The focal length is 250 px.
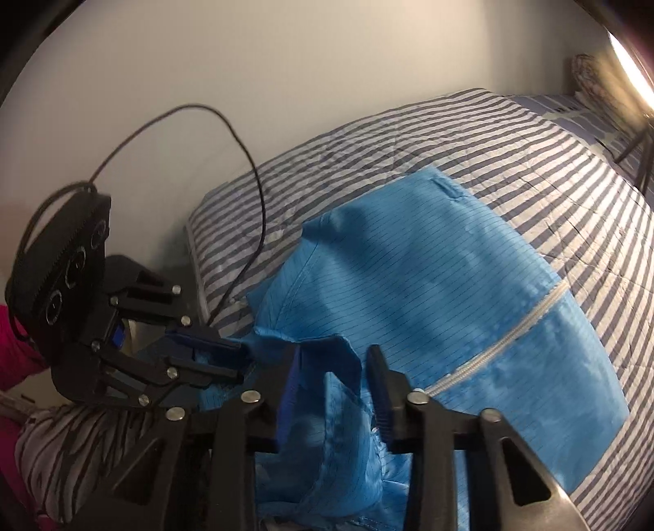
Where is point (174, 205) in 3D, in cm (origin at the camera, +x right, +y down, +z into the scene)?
(-26.4, -13.0, 36.3)

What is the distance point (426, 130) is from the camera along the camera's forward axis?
31.9 cm

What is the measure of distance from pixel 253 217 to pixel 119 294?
221 millimetres

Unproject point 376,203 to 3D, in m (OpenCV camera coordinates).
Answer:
(0.041, -0.065, 0.202)

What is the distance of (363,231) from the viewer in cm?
19.8

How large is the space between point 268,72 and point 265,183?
0.620ft

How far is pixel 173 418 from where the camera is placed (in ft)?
0.200

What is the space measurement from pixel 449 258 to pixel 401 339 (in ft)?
0.220

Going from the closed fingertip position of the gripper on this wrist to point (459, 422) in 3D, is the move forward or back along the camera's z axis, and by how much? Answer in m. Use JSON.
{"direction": "back", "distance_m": 0.063}

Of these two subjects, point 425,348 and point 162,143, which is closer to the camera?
point 425,348

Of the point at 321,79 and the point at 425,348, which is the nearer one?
the point at 425,348

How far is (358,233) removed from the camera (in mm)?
199

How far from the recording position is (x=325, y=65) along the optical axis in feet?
1.010

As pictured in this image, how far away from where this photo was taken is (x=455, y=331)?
0.147m

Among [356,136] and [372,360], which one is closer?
[372,360]

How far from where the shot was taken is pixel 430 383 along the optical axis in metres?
0.143

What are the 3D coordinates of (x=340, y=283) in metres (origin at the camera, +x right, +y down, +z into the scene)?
(0.010, 0.002, 0.186)

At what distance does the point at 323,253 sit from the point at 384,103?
16.19 inches

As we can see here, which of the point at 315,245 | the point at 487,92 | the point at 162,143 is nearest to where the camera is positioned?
the point at 315,245

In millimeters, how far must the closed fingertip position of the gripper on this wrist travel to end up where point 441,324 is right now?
77

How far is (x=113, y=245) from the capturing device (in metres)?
0.336

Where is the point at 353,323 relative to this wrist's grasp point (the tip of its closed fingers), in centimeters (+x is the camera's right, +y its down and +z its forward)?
(1.7, -0.8, 4.0)

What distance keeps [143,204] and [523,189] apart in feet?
1.829

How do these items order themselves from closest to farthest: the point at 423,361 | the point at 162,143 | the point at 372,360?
the point at 372,360, the point at 423,361, the point at 162,143

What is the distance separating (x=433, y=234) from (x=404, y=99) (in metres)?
0.430

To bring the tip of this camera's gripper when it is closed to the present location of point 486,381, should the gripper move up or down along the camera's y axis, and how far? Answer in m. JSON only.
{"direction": "down", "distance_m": 0.032}

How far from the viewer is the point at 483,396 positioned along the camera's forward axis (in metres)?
0.134
